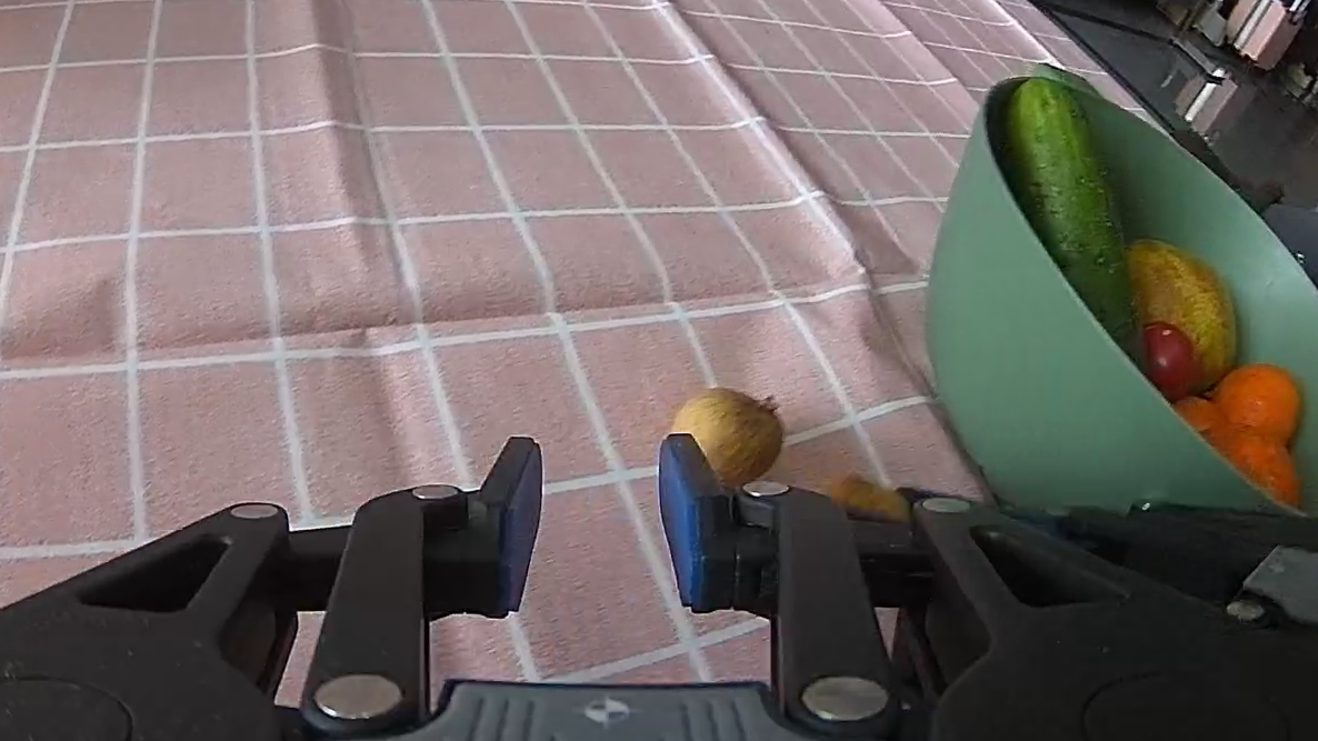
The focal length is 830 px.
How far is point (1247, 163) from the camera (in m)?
2.055
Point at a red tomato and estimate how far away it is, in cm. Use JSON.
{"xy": [1170, 361], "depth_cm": 23.2}
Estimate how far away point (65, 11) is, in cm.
26.9
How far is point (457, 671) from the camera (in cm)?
15.7
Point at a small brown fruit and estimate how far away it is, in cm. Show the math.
Location: (739, 431)
Endpoints: (699, 394), (770, 467)
Size in pixels = sqrt((770 - 699)^2 + (467 - 394)^2) = 102 px
Real size ≈ 2.6 cm
Depth = focal length * real size / size in pixels = 830 * 2.6 / 102 = 21.2 cm
